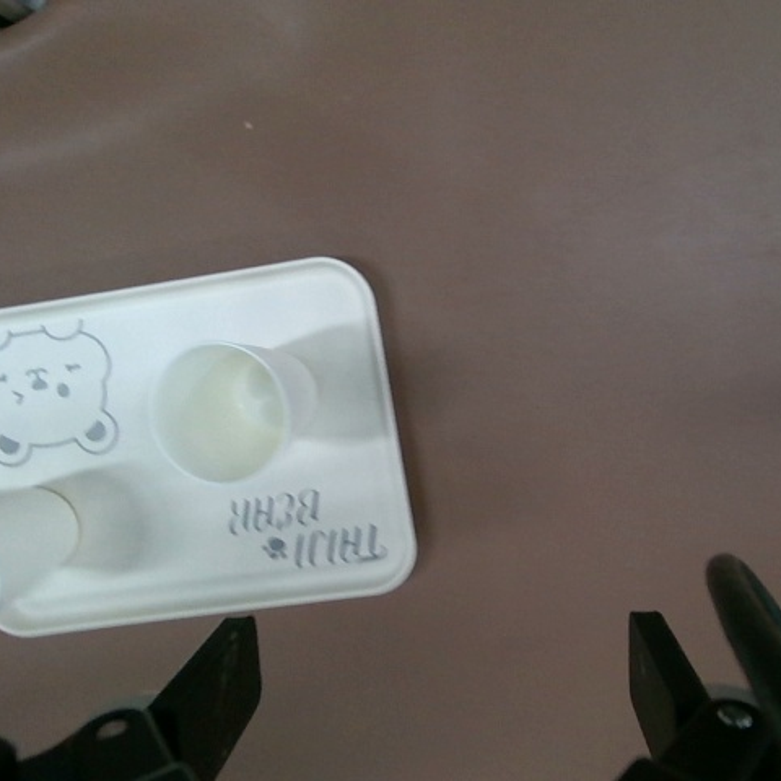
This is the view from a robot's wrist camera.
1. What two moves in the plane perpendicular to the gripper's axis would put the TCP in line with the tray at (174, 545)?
It's 199 millimeters left and 76 millimeters down.
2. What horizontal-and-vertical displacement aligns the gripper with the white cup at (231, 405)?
Adjust 153 millimeters left and 22 millimeters up.
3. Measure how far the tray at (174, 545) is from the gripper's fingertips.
336 millimeters in a straight line.
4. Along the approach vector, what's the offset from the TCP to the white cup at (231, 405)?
256 millimeters from the fingertips.
